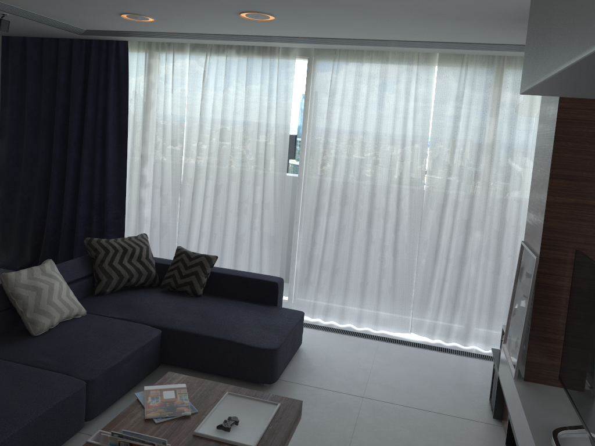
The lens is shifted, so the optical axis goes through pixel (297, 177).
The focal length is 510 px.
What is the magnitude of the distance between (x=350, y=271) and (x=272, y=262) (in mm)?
793

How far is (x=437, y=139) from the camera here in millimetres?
4507

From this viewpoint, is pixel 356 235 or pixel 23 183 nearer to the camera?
pixel 356 235

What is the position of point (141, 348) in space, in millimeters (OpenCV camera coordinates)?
(-1028, 1131, 3382)

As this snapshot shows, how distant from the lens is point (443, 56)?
4.46 m

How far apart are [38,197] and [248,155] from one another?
96.2 inches

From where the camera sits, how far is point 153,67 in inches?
207

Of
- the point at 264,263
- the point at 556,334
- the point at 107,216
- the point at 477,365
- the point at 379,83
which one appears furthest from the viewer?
the point at 107,216

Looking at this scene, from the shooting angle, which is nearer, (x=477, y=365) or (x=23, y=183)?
(x=477, y=365)

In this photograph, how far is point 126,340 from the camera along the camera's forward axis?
11.2 ft

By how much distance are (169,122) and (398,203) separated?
7.99 feet

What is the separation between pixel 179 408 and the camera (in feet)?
8.40

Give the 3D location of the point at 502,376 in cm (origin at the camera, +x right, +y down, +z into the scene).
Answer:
(128, 124, 319)

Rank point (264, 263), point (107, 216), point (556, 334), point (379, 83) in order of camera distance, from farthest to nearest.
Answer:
point (107, 216) → point (264, 263) → point (379, 83) → point (556, 334)

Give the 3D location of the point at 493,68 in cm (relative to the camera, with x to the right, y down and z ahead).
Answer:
(165, -92, 433)

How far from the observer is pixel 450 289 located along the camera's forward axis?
4.59 m

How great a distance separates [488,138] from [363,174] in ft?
3.69

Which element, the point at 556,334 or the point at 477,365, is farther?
the point at 477,365

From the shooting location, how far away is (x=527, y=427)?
2414mm

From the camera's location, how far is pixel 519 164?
14.4ft

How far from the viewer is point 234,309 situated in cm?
410

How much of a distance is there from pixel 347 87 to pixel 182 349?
8.65ft

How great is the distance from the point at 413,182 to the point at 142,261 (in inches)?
97.5
